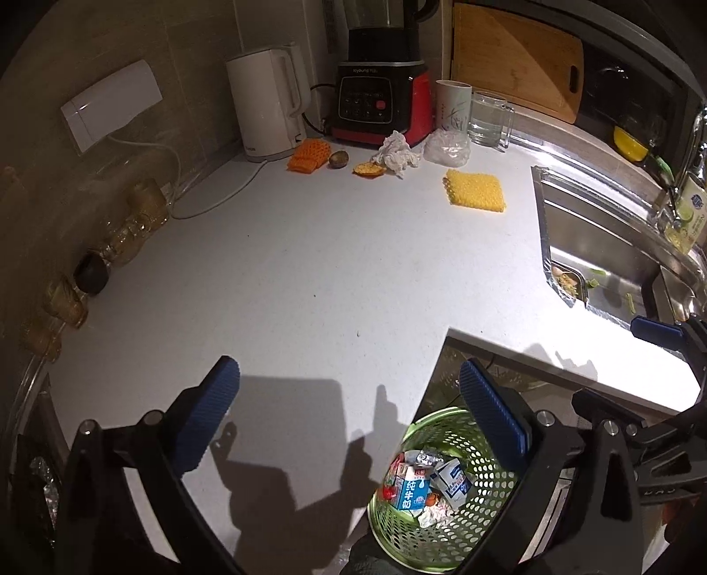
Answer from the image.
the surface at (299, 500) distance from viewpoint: 170 mm.
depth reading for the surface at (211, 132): 510 mm.
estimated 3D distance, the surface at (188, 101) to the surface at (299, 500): 700 mm.
